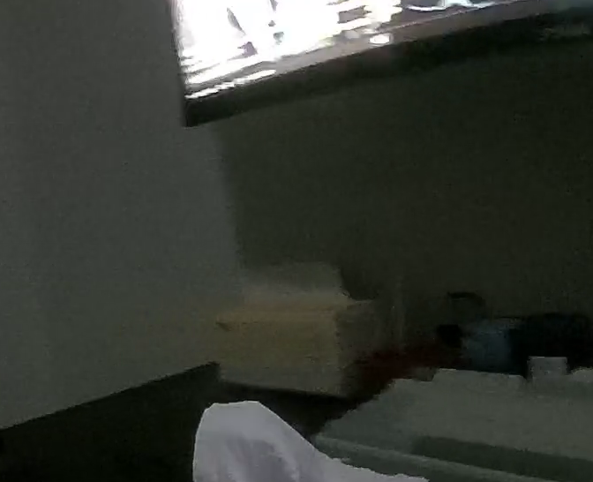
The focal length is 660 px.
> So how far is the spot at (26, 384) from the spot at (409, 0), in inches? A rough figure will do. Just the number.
45
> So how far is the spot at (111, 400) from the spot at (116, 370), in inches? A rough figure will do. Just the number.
19
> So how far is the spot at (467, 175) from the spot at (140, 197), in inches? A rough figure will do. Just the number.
21
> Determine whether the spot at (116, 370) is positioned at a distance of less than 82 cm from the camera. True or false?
false
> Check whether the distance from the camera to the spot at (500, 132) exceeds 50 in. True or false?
false
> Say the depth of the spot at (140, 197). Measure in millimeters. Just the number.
981
